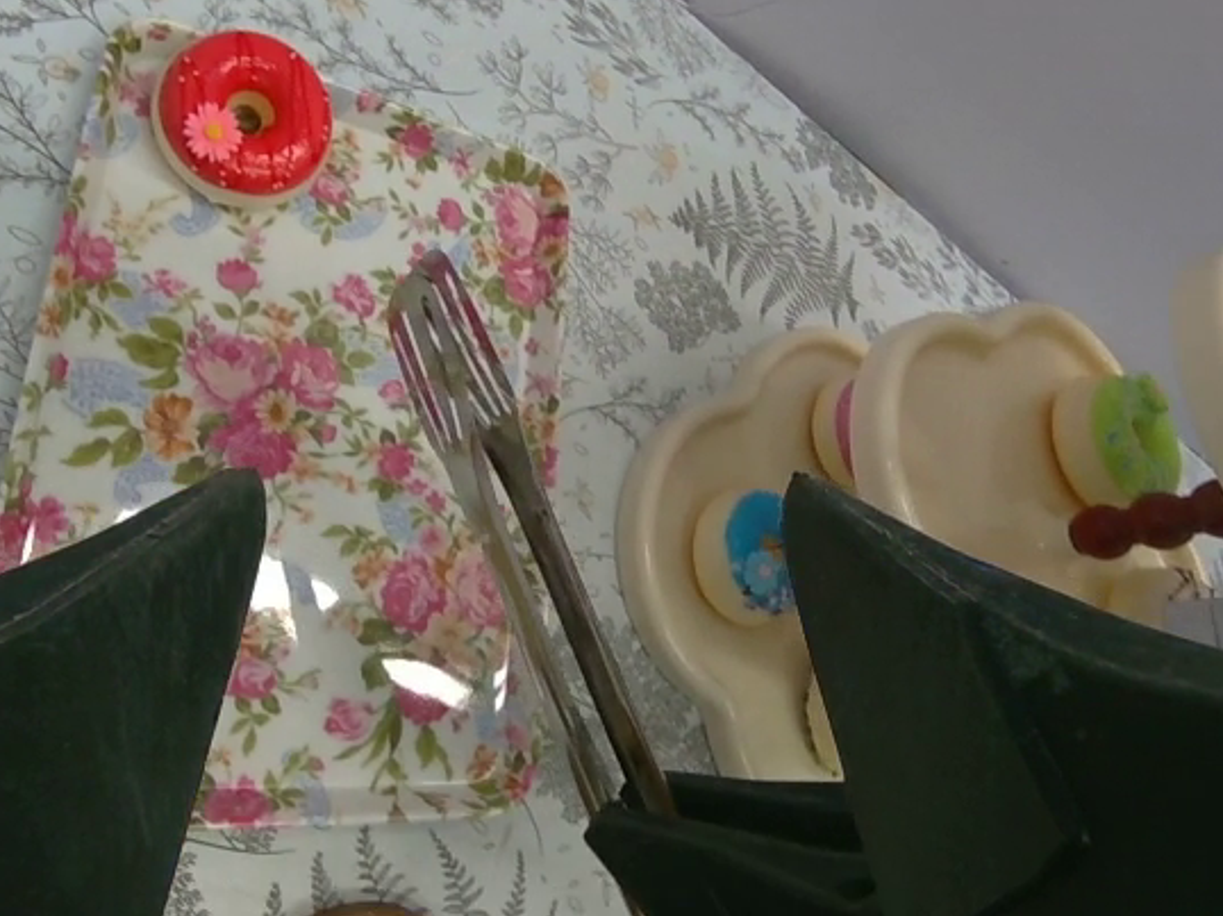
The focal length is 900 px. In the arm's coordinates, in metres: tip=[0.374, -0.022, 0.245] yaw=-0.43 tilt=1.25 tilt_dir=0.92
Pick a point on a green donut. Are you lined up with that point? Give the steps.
Green donut: at (1133, 430)
Spot straight below the gripper: (196, 588)
Error right in the image ≈ 0.351 m
Error up in the image ≈ 0.073 m
Image right, in the arm's axes = (cos(yaw), sin(yaw)) = (cos(-0.43), sin(-0.43)) = (0.909, -0.417)
Image up, in the arm's axes = (-sin(yaw), cos(yaw)) = (0.417, 0.909)
Move = error right * image right + error up * image up = 0.351 * (0.909, -0.417) + 0.073 * (0.417, 0.909) = (0.349, -0.080) m
Target = tip + move = (0.374, -0.022) + (0.349, -0.080) = (0.723, -0.102) m
Length of the move = sqrt(0.349^2 + (-0.080)^2) = 0.358 m
Lined up (within 0.02 m)? 0.358 >= 0.02, so no
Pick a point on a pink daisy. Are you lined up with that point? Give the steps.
Pink daisy: at (214, 135)
Spot straight below the gripper: (196, 588)
Error right in the image ≈ -0.022 m (measured in the arm's xy plane; from this camera angle, the point appears right of the landing spot)
Error up in the image ≈ 0.160 m
Image right, in the arm's axes = (cos(yaw), sin(yaw)) = (cos(-0.43), sin(-0.43)) = (0.909, -0.417)
Image up, in the arm's axes = (-sin(yaw), cos(yaw)) = (0.417, 0.909)
Move = error right * image right + error up * image up = -0.022 * (0.909, -0.417) + 0.160 * (0.417, 0.909) = (0.047, 0.155) m
Target = tip + move = (0.374, -0.022) + (0.047, 0.155) = (0.421, 0.133) m
Length of the move = sqrt(0.047^2 + 0.155^2) = 0.162 m
Lined up (within 0.02 m)? 0.162 >= 0.02, so no
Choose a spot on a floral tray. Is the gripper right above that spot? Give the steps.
Floral tray: at (214, 335)
Spot straight below the gripper: (196, 588)
Error right in the image ≈ -0.005 m (measured in the arm's xy plane; from this camera angle, the point appears right of the landing spot)
Error up in the image ≈ 0.095 m
Image right, in the arm's axes = (cos(yaw), sin(yaw)) = (cos(-0.43), sin(-0.43)) = (0.909, -0.417)
Image up, in the arm's axes = (-sin(yaw), cos(yaw)) = (0.417, 0.909)
Move = error right * image right + error up * image up = -0.005 * (0.909, -0.417) + 0.095 * (0.417, 0.909) = (0.035, 0.088) m
Target = tip + move = (0.374, -0.022) + (0.035, 0.088) = (0.409, 0.066) m
Length of the move = sqrt(0.035^2 + 0.088^2) = 0.095 m
Lined up (within 0.02 m)? 0.095 >= 0.02, so no
